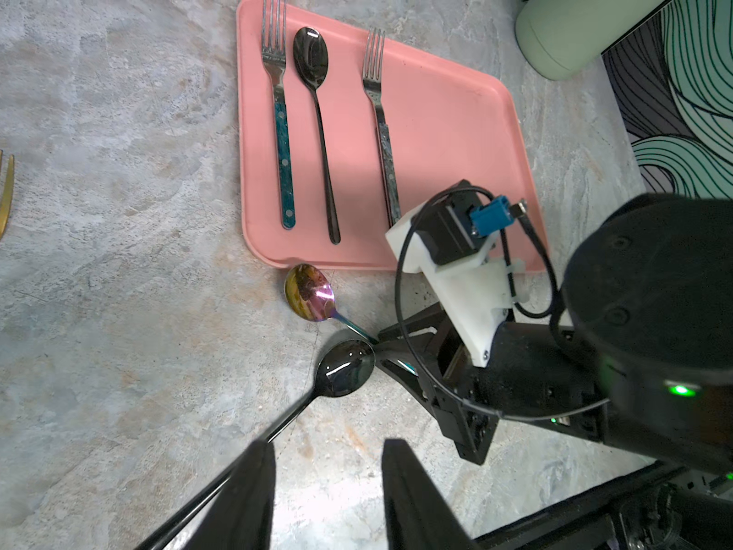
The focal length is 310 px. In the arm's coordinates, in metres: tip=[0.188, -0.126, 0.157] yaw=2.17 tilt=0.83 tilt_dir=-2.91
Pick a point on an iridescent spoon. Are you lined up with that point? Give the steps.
Iridescent spoon: at (308, 287)
Going straight down, the gripper lands at: (256, 407)
Error right in the image ≈ 0.034 m
Error up in the image ≈ 0.085 m
Image right, in the arm's axes = (cos(yaw), sin(yaw)) = (cos(2.17), sin(2.17)) = (-0.564, 0.826)
Image up, in the arm's axes = (-sin(yaw), cos(yaw)) = (-0.826, -0.564)
Move = error right × image right + error up × image up = 0.034 × (-0.564, 0.826) + 0.085 × (-0.826, -0.564) = (-0.089, -0.020) m
Target = tip + move = (0.188, -0.126) + (-0.089, -0.020) = (0.099, -0.146) m
Distance to move = √((-0.089)² + (-0.020)²) = 0.091 m
Lined up (within 0.02 m)? 0.091 ≥ 0.02, so no
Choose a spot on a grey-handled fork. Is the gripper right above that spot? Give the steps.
Grey-handled fork: at (372, 67)
Going straight down, the gripper lands at: (256, 407)
Error right in the image ≈ 0.111 m
Error up in the image ≈ 0.341 m
Image right, in the arm's axes = (cos(yaw), sin(yaw)) = (cos(2.17), sin(2.17)) = (-0.564, 0.826)
Image up, in the arm's axes = (-sin(yaw), cos(yaw)) = (-0.826, -0.564)
Move = error right × image right + error up × image up = 0.111 × (-0.564, 0.826) + 0.341 × (-0.826, -0.564) = (-0.344, -0.101) m
Target = tip + move = (0.188, -0.126) + (-0.344, -0.101) = (-0.156, -0.227) m
Distance to move = √((-0.344)² + (-0.101)²) = 0.359 m
Lined up (within 0.02 m)? 0.359 ≥ 0.02, so no
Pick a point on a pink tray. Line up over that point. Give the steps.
Pink tray: at (451, 117)
Going straight down, the gripper lands at: (256, 407)
Error right in the image ≈ 0.227 m
Error up in the image ≈ 0.316 m
Image right, in the arm's axes = (cos(yaw), sin(yaw)) = (cos(2.17), sin(2.17)) = (-0.564, 0.826)
Image up, in the arm's axes = (-sin(yaw), cos(yaw)) = (-0.826, -0.564)
Move = error right × image right + error up × image up = 0.227 × (-0.564, 0.826) + 0.316 × (-0.826, -0.564) = (-0.389, 0.009) m
Target = tip + move = (0.188, -0.126) + (-0.389, 0.009) = (-0.201, -0.117) m
Distance to move = √((-0.389)² + 0.009²) = 0.389 m
Lined up before the move (within 0.02 m)? 0.389 ≥ 0.02, so no
